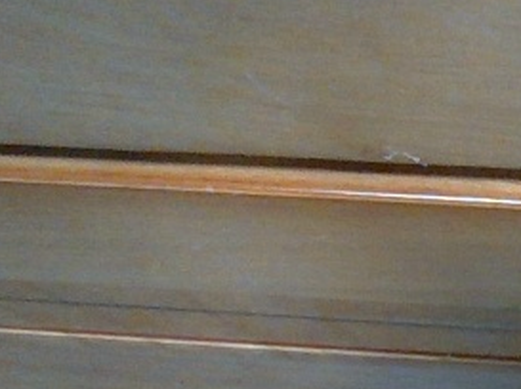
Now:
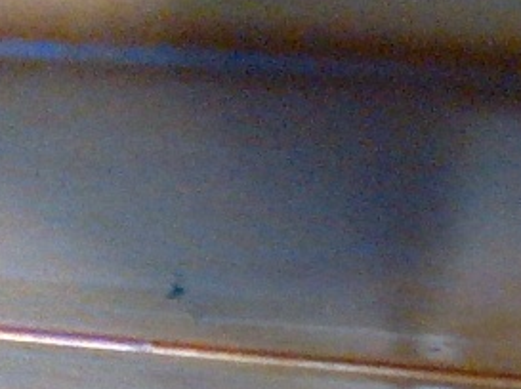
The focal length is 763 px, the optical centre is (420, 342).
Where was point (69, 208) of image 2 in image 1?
out of view
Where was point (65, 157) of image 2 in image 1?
out of view
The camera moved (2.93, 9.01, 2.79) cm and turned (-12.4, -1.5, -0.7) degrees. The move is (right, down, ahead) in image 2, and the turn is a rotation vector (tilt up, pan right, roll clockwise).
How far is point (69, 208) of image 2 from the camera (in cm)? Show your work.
Match in image 1: out of view, so can't triangulate
Estimated depth ≈ 6.9 cm
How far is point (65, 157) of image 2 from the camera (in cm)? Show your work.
Match in image 1: out of view, so can't triangulate
Estimated depth ≈ 6.2 cm
